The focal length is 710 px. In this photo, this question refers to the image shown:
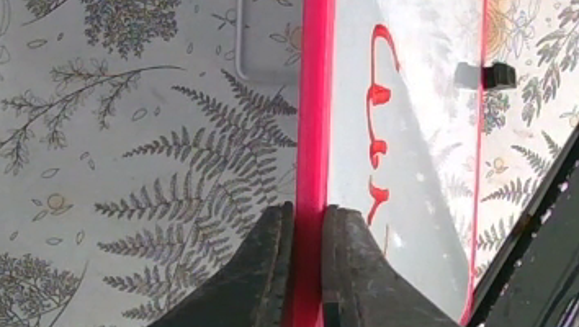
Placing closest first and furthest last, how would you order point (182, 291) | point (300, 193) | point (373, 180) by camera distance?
1. point (300, 193)
2. point (373, 180)
3. point (182, 291)

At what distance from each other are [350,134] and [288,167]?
0.229 meters

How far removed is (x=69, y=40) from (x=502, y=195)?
11.27 inches

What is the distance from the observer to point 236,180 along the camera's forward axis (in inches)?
15.18

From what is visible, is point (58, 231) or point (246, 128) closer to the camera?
point (58, 231)

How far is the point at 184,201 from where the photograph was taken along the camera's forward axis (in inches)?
14.77

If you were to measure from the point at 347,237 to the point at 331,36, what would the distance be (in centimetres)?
4.6

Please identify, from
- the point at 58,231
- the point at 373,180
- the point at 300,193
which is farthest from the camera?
the point at 58,231

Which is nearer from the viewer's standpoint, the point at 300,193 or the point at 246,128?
the point at 300,193

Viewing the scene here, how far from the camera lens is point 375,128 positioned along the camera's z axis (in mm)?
192

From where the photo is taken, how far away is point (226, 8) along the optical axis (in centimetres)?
37.7

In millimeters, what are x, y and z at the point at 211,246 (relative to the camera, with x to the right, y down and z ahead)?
(-41, 44, 383)

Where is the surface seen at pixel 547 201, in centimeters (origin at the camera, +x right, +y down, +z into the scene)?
(17.8, 2.6, 47.8)

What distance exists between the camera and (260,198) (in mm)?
392

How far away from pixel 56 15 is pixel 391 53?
203mm

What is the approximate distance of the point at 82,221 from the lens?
35.5cm

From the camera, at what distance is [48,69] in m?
0.344

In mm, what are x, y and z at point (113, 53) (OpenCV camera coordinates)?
(-88, -56, 356)

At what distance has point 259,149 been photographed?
390mm

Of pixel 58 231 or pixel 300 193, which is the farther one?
pixel 58 231

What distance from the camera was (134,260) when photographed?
0.367 m

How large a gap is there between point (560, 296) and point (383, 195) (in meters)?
0.333

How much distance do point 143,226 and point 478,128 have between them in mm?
219
